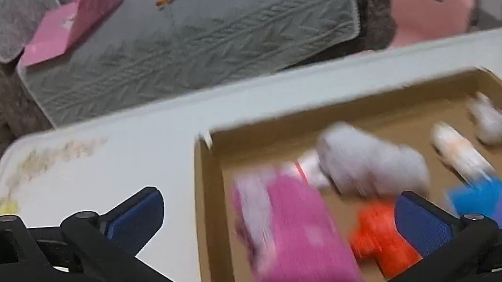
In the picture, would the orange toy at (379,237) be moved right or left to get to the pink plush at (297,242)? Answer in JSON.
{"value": "left"}

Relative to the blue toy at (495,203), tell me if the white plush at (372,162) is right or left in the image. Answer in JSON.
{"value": "left"}

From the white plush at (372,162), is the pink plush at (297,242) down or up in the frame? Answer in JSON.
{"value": "down"}

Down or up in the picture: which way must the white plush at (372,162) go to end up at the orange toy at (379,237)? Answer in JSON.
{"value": "down"}

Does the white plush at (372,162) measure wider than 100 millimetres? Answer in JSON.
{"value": false}

